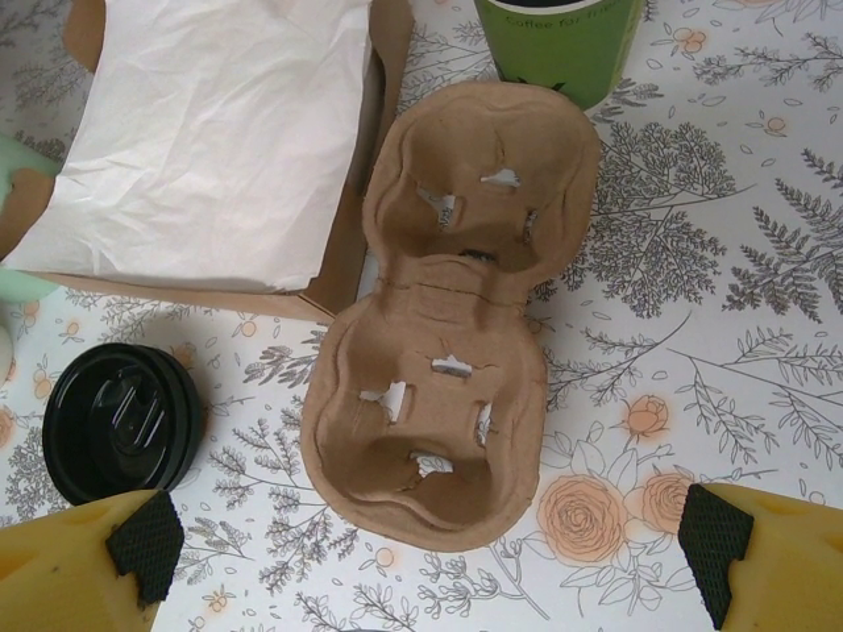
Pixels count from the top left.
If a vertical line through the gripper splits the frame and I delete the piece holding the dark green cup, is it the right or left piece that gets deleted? right
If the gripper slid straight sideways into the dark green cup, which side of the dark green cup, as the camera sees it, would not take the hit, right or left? right
